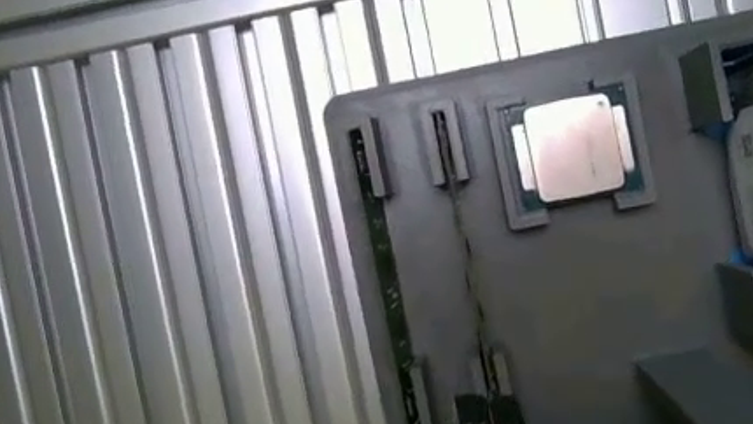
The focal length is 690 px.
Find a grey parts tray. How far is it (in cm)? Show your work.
Position in the image: (596, 284)
Edges: (364, 309), (734, 239)
Size in the image = sqrt((734 - 364)^2 + (309 - 239)^2) = 377 px
Actual size: about 16.9 cm
Distance from the camera = focal length * actual size / size in the image = 690 * 16.9 / 377 = 30.9 cm
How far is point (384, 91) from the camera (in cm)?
31.3
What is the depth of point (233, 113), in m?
0.33
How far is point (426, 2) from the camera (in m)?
0.32
